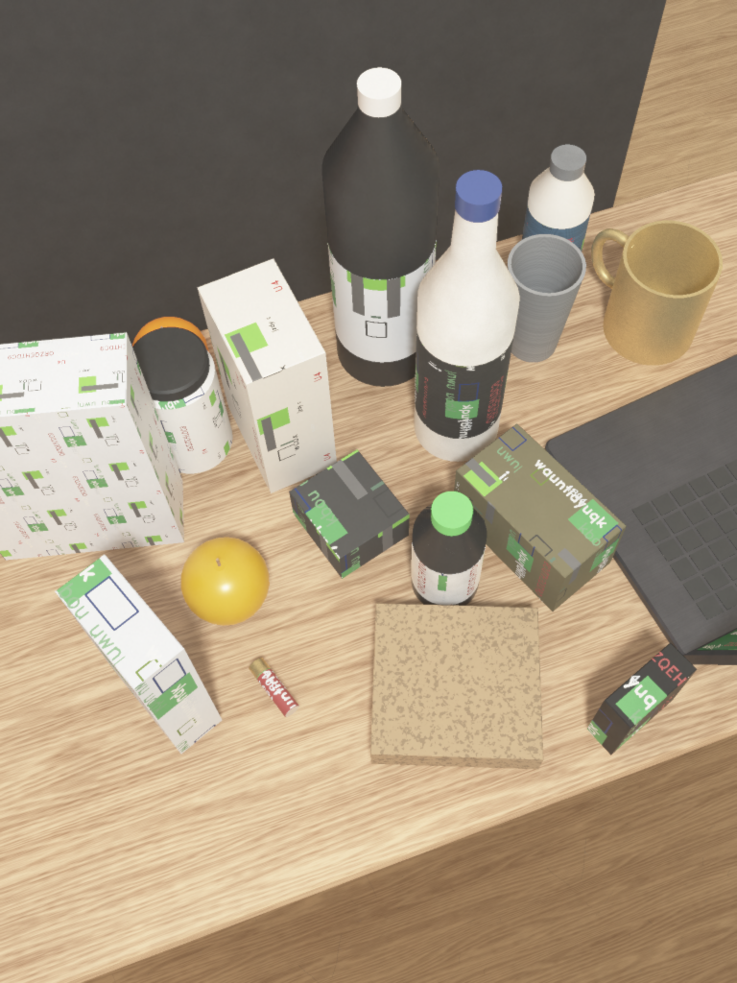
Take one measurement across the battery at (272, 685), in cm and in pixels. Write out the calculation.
True size ≈ 5.1 cm
Edges: (254, 662), (293, 712)
Size in pixels = √((293 - 254)² + (712 - 662)²) = 63 px
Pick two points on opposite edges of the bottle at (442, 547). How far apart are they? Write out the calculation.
True size ≈ 5.4 cm
Edges: (411, 547), (483, 549)
Size in pixels = √((483 - 411)² + (549 - 547)²) = 72 px
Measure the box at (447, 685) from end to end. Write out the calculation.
True size ≈ 12.8 cm
Edges: (373, 683), (540, 688)
Size in pixels = √((540 - 373)² + (688 - 683)²) = 167 px
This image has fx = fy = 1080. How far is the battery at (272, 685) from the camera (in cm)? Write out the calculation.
Distance from the camera = focal length · true size / size in pixels = 1080 · 5.1 / 63 = 87.4 cm
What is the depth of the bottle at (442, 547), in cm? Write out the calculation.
Distance from the camera = focal length · true size / size in pixels = 1080 · 5.4 / 72 = 81.0 cm
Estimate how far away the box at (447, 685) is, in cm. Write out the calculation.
Distance from the camera = focal length · true size / size in pixels = 1080 · 12.8 / 167 = 82.8 cm
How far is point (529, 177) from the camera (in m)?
1.438
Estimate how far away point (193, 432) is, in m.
0.886
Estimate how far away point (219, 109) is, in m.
1.163
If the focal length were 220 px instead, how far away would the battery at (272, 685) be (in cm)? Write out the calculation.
Distance from the camera = focal length · true size / size in pixels = 220 · 5.1 / 63 = 17.8 cm
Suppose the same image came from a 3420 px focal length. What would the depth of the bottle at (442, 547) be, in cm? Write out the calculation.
Distance from the camera = focal length · true size / size in pixels = 3420 · 5.4 / 72 = 256.5 cm
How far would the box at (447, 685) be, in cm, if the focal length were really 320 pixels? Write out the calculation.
Distance from the camera = focal length · true size / size in pixels = 320 · 12.8 / 167 = 24.5 cm
